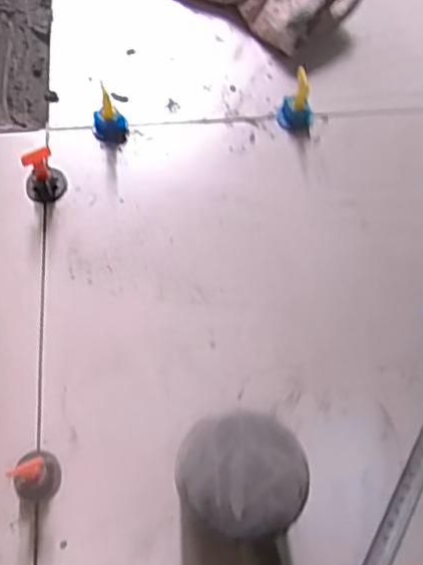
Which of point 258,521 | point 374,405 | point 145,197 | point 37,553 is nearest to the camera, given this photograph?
point 258,521

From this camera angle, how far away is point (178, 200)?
1.818 feet

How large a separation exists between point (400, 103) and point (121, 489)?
16.40 inches

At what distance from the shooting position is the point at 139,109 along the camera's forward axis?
23.31 inches

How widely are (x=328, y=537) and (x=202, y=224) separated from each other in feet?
0.86

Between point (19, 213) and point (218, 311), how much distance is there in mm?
195

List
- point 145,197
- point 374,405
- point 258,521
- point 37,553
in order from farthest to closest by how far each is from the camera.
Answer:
point 145,197 > point 374,405 > point 37,553 > point 258,521

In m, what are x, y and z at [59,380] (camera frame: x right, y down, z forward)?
(-0.119, 0.077, 0.494)

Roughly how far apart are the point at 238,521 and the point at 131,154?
0.34 metres

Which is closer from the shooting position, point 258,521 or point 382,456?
point 258,521

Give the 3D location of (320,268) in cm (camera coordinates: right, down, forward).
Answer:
(8.9, -1.2, 53.0)

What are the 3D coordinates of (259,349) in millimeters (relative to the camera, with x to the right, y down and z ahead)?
(37, 52, 503)

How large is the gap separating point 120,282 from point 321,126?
0.23m

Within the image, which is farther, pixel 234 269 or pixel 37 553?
pixel 234 269

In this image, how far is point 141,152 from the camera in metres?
0.57

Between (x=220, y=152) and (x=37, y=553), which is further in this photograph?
(x=220, y=152)

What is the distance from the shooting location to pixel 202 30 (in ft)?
2.06

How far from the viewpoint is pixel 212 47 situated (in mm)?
617

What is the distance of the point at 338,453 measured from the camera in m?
0.47

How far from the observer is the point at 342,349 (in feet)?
1.66

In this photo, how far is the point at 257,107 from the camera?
59.2cm

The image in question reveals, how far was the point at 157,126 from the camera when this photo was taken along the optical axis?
585mm

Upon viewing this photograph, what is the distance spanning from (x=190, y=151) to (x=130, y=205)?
0.08 metres
